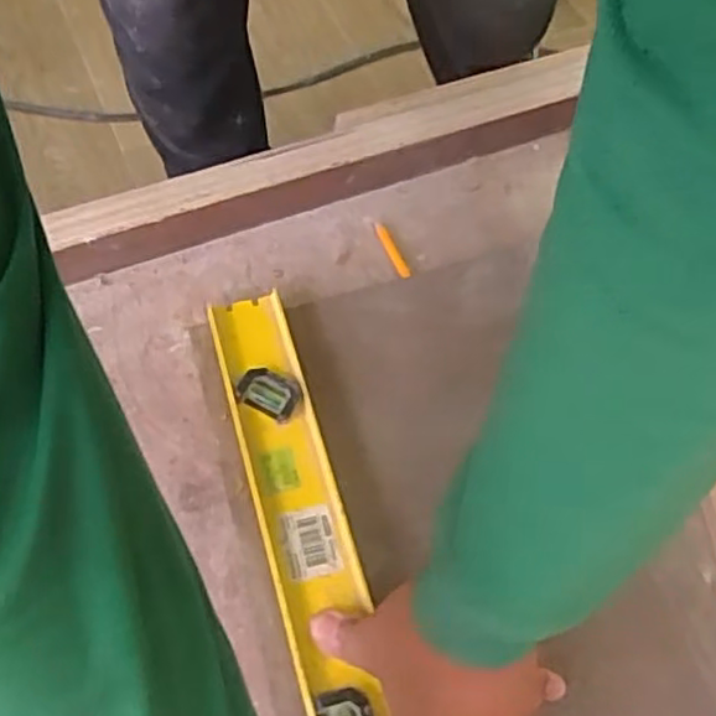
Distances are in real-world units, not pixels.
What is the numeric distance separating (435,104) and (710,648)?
44.7 cm

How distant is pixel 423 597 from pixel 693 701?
0.747ft

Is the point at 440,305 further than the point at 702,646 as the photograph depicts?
Yes

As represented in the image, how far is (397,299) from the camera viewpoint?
24.92 inches

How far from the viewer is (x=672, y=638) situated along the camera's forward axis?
20.11 inches

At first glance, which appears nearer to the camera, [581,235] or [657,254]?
[657,254]

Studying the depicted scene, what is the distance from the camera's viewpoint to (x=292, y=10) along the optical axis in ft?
4.68

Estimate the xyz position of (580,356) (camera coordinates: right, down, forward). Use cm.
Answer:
(6.7, -0.1, 24.7)

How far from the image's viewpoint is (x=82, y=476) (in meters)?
0.24

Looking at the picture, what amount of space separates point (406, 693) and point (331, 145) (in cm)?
42.3

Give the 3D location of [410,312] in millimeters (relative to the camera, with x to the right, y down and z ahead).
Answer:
(40, -35, 626)

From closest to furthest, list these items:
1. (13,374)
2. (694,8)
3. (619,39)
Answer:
(694,8) → (619,39) → (13,374)

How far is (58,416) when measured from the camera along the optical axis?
241mm

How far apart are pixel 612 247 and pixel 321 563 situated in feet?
1.12

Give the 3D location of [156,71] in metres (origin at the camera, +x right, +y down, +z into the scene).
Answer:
(-0.165, -0.235, 0.663)

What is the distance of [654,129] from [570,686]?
395mm

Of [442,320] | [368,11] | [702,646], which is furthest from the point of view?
[368,11]

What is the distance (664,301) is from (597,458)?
0.190 ft

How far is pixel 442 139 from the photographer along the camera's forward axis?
677mm

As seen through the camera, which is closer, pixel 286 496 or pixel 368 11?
pixel 286 496

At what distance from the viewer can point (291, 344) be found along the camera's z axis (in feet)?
1.92

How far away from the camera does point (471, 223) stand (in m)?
0.68

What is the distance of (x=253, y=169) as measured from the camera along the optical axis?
24.91 inches
